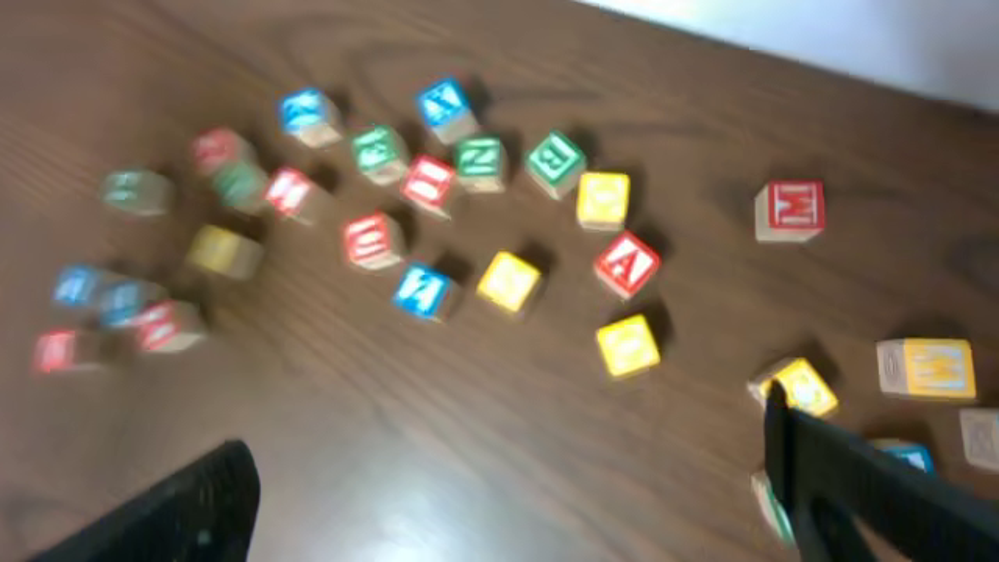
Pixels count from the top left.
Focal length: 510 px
**Question:** how much further forward from the jaw tips to the blue block at 425,286
Give it in millimeters.
**Answer:** 239

**Question:** how far is the yellow block at 626,341 in front of gripper along the direction its pointing
Give it in millimeters.
**Answer:** 196

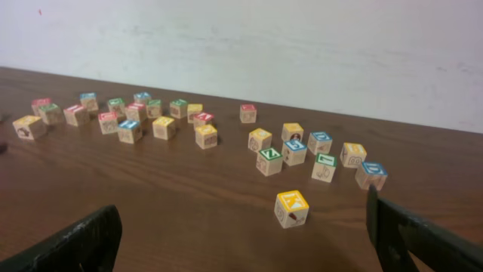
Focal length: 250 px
**Question:** how much further forward from the jaw tips to the yellow block at 292,200
Give it in millimeters.
**Answer:** 170

